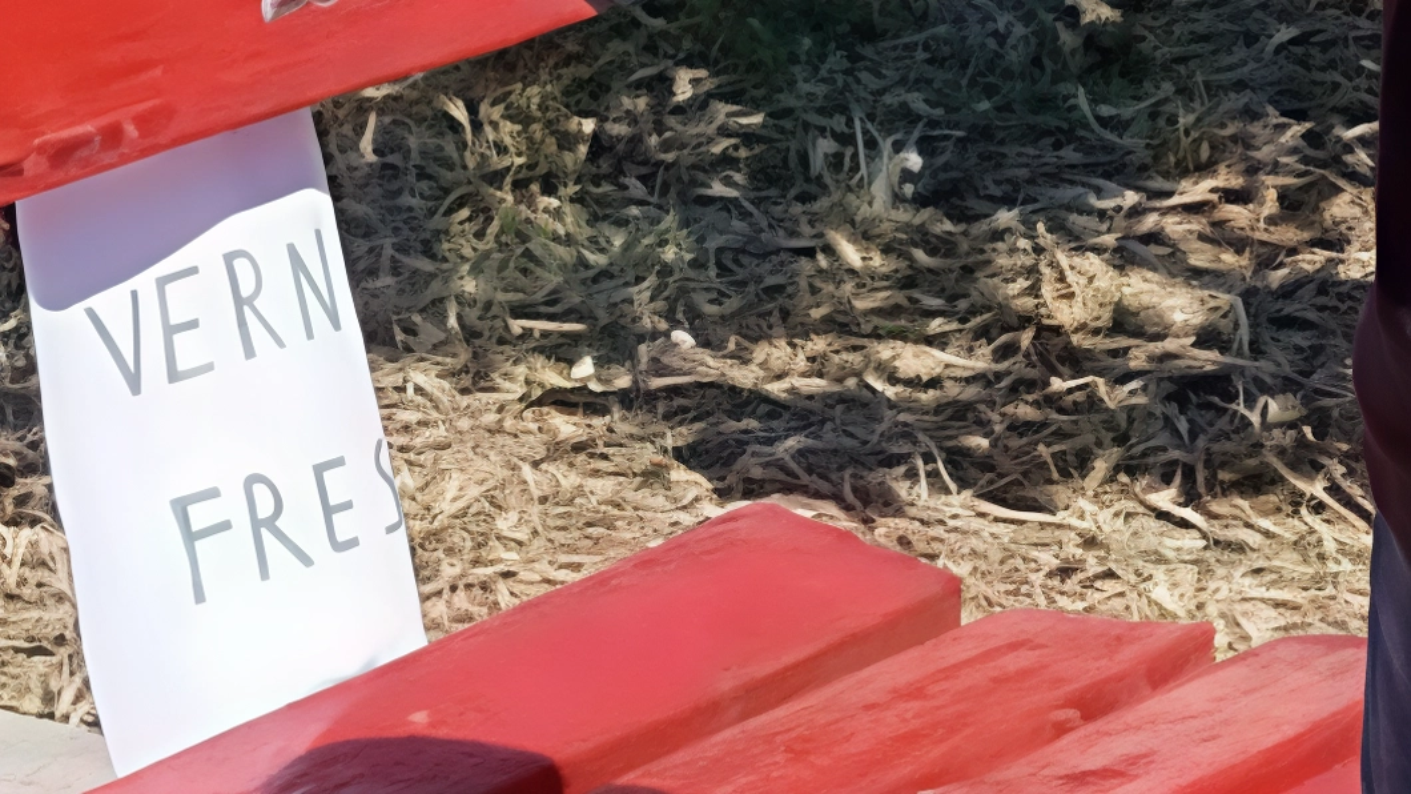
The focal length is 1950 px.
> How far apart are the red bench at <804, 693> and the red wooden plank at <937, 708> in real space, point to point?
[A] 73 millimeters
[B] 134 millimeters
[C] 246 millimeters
A
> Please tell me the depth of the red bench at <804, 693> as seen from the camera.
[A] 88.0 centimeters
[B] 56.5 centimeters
A
